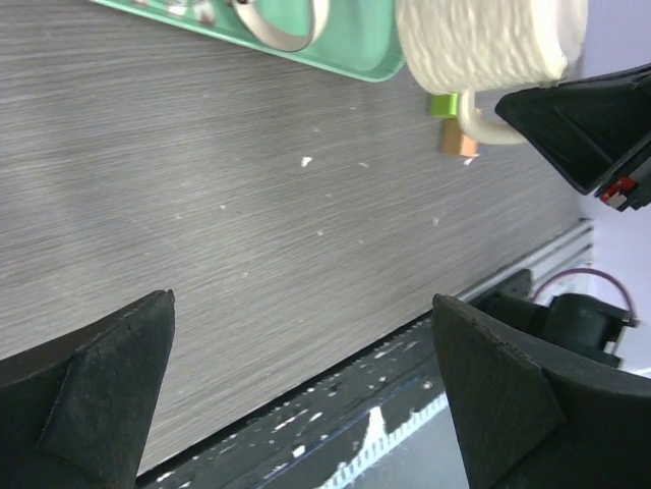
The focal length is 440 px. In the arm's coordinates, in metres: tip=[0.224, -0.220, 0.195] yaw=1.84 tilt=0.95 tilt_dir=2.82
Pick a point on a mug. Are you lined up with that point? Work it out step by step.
Mug: at (481, 45)
Going straight down, the gripper lands at: (136, 245)
Error right in the picture: about 0.149 m
Error up in the picture: about 0.118 m
Picture right, in the arm's axes = (cos(yaw), sin(yaw)) = (cos(1.84), sin(1.84)) = (-0.266, 0.964)
Picture up, in the arm's axes = (-sin(yaw), cos(yaw)) = (-0.964, -0.266)
Move = error right * picture right + error up * picture up = 0.149 * (-0.266, 0.964) + 0.118 * (-0.964, -0.266) = (-0.153, 0.112) m
New position = tip + move = (0.224, -0.220) + (-0.153, 0.112) = (0.071, -0.108) m
Distance to move = sqrt((-0.153)^2 + 0.112^2) = 0.190 m
Lined up (within 0.02 m)? 0.190 >= 0.02, so no
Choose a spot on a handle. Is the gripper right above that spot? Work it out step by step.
Handle: at (283, 41)
Going straight down, the gripper lands at: (136, 245)
Error right in the picture: about 0.094 m
Error up in the picture: about 0.138 m
Picture right, in the arm's axes = (cos(yaw), sin(yaw)) = (cos(1.84), sin(1.84)) = (-0.266, 0.964)
Picture up, in the arm's axes = (-sin(yaw), cos(yaw)) = (-0.964, -0.266)
Move = error right * picture right + error up * picture up = 0.094 * (-0.266, 0.964) + 0.138 * (-0.964, -0.266) = (-0.158, 0.054) m
New position = tip + move = (0.224, -0.220) + (-0.158, 0.054) = (0.066, -0.166) m
Distance to move = sqrt((-0.158)^2 + 0.054^2) = 0.167 m
Lined up (within 0.02 m)? 0.167 >= 0.02, so no
